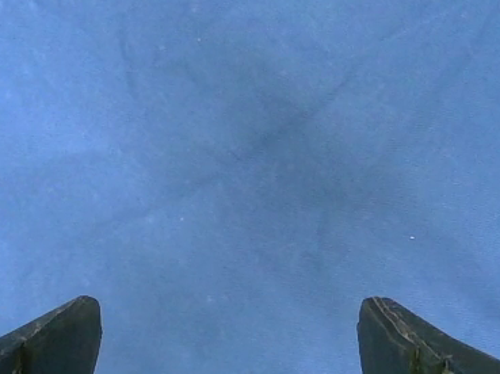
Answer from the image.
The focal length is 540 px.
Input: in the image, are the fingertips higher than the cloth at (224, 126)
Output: no
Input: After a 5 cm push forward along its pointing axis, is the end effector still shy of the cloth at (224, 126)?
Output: yes
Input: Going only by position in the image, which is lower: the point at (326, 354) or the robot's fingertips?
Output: the point at (326, 354)
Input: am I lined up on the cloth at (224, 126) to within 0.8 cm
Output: no
